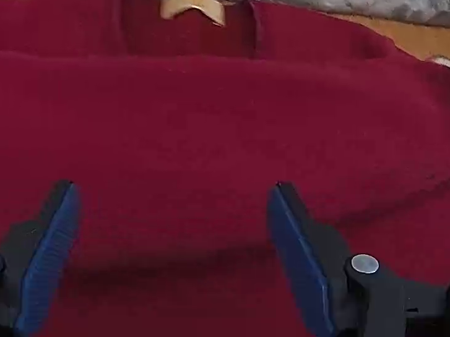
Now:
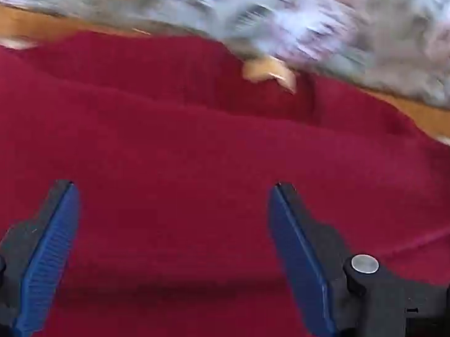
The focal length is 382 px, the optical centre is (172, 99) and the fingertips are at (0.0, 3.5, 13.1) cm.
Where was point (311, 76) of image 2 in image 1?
[250, 5]
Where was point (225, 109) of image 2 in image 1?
[136, 54]
